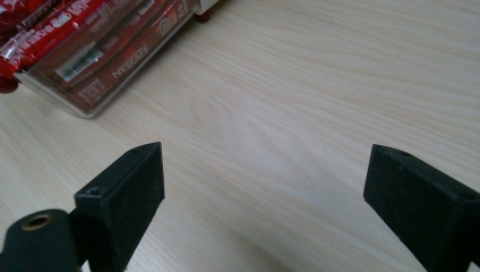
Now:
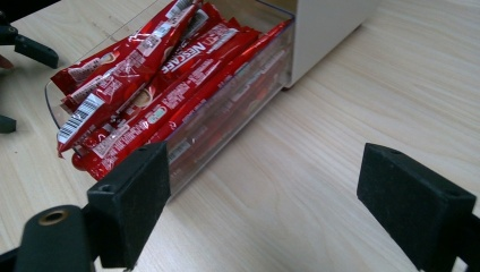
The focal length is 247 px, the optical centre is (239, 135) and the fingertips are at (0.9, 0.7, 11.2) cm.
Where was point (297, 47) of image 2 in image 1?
out of view
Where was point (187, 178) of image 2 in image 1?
[110, 94]
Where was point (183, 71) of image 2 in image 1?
out of view
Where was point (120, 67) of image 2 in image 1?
out of view
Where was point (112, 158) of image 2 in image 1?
[18, 55]
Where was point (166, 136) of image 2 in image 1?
[70, 33]
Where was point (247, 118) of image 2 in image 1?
[162, 39]
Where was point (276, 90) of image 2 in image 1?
[188, 15]
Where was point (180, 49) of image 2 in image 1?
out of view
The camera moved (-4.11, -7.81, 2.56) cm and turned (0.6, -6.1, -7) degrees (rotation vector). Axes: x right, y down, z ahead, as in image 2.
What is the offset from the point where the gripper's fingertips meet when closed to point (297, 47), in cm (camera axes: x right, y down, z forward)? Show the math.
Same point in image 1: out of view, so can't triangulate
Estimated depth ≈ 18.7 cm
Right of the camera = (x − centre x) × depth / focal length = (297 − 239) × 18.7 / 247 = 4.4 cm
Down from the camera = (y − centre y) × depth / focal length = (47 − 135) × 18.7 / 247 = -6.7 cm
Offset = (right, down, depth) − fingertips = (4.4, -6.7, 18.7) − (0.9, 0.7, 11.2) = (3.5, -7.4, 7.5) cm
Between the fingers? no
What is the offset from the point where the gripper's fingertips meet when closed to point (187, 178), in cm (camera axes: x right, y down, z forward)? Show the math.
Same point in image 1: (110, 94)
Lens distortion: small
Corrected for the turn = (110, 94) rotated by (-0.6, 6.1, 7) degrees = (147, 85)
Disparity in y = 85 − 178 = -93 px
Pixels from centre = 85 − 135 = -50 px
Depth = (focal length × move down − pixels from centre × move ahead) / disparity = (247 × (-7.81) − (-50) × 2.56) / (-93) = (-1929.07 − (-128)) / (-93) = -1801.07 / (-93) = 19.4 cm
Right of the camera = (x − centre x) × depth / focal length = (187 − 239) × 19.4 / 247 = -4.1 cm
Down from the camera = (y − centre y) × depth / focal length = (178 − 135) × 19.4 / 247 = 3.4 cm
Offset = (right, down, depth) − fingertips = (-4.1, 3.4, 19.4) − (0.9, 0.7, 11.2) = (-5.0, 2.7, 8.2) cm
Between the fingers? no
